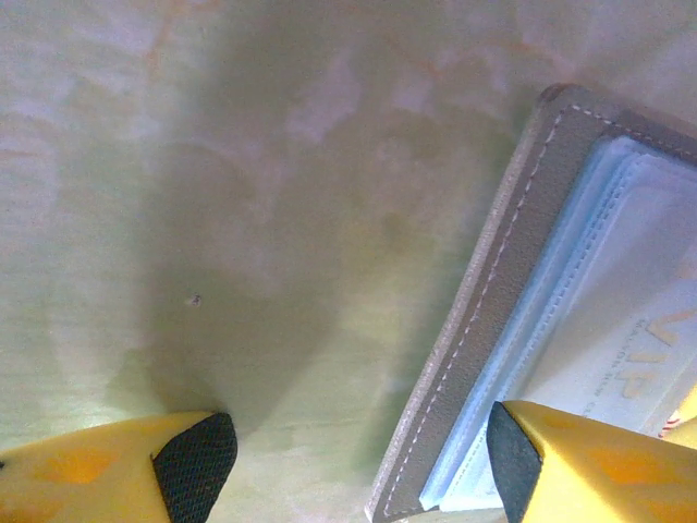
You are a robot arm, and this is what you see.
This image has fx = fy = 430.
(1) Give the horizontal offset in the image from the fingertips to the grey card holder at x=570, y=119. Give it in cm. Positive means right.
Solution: +3.4
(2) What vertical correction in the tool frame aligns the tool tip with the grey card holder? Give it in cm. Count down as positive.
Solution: -5.9
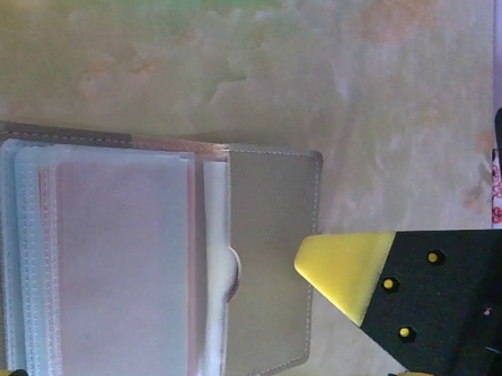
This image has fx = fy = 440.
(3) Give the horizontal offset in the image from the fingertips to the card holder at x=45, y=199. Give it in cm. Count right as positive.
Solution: -4.4
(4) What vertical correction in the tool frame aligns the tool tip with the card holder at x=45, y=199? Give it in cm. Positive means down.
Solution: -2.1
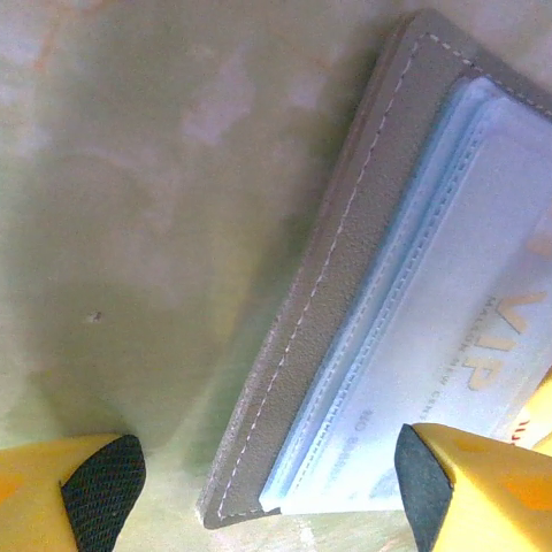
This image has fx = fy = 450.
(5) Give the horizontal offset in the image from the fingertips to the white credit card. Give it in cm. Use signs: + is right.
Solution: +4.7
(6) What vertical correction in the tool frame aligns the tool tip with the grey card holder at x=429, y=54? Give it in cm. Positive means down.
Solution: -6.9
